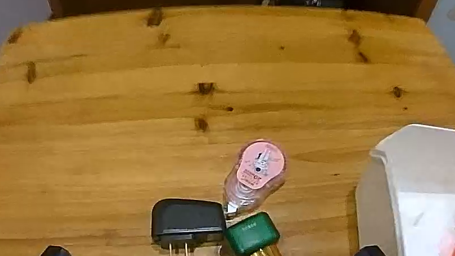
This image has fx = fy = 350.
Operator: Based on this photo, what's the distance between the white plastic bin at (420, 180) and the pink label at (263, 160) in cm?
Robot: 16.4 cm
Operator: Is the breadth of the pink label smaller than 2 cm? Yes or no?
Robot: no
